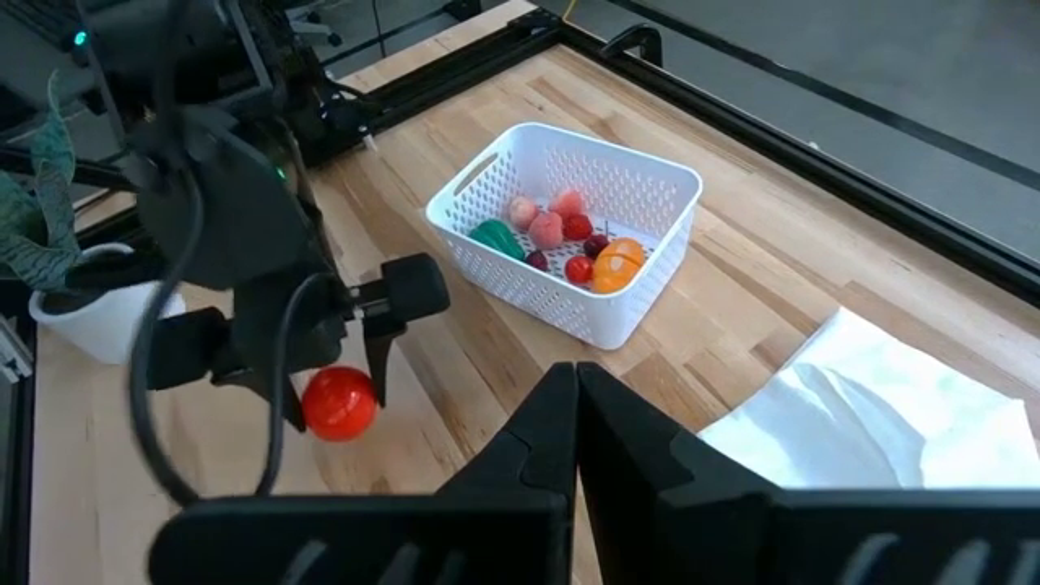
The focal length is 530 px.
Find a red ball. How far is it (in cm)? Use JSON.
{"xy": [342, 390], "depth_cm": 35.5}
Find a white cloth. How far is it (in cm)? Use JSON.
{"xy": [865, 420], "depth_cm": 32.5}
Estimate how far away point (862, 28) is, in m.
2.271
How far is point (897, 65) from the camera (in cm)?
206.8
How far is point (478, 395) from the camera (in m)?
0.424
